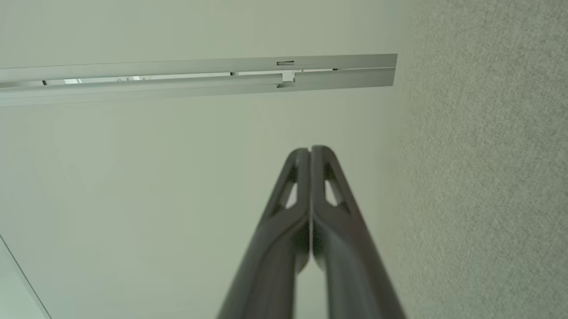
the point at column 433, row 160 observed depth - 302 millimeters.
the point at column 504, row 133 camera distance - 200 millimeters.
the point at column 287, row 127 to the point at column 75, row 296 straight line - 753 millimeters.
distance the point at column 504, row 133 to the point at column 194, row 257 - 914 millimeters.
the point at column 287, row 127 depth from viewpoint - 810 millimeters.
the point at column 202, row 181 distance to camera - 867 millimeters.
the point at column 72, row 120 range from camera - 765 millimeters.
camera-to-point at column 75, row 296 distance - 1055 millimeters.
